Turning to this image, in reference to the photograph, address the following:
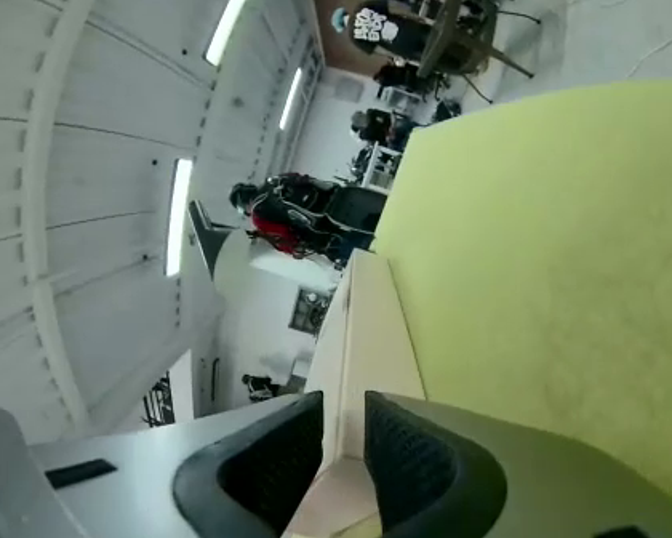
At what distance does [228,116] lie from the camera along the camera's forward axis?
3.016 m

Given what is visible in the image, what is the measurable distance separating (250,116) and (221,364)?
16.575ft

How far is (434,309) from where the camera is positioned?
0.191 metres

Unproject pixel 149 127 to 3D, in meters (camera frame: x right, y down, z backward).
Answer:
(-1.789, -1.371, -1.802)

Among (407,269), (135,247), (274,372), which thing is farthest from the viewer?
(274,372)

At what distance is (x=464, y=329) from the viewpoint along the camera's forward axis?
14.3cm

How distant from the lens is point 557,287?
0.084 m

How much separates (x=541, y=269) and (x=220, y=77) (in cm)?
375.1

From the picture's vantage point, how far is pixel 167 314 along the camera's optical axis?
301.1cm

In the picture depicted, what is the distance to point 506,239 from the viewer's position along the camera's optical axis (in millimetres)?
129

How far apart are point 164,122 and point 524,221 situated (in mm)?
3002

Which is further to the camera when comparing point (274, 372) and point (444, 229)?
point (274, 372)

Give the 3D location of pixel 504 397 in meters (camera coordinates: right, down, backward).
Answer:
(0.082, 0.062, -0.093)

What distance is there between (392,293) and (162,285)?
3.443m

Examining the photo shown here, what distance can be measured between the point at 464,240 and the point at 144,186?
9.480ft

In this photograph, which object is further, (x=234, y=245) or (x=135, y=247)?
(x=135, y=247)

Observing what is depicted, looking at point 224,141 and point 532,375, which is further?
point 224,141

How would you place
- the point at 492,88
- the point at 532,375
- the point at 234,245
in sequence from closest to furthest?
the point at 532,375 < the point at 234,245 < the point at 492,88

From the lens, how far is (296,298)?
4455 millimetres

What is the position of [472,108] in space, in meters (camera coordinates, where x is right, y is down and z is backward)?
(1.333, -1.596, -1.935)

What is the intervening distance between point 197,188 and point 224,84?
1.457 meters

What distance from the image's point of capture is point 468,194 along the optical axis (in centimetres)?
19.1

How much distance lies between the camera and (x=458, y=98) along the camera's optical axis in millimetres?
2378
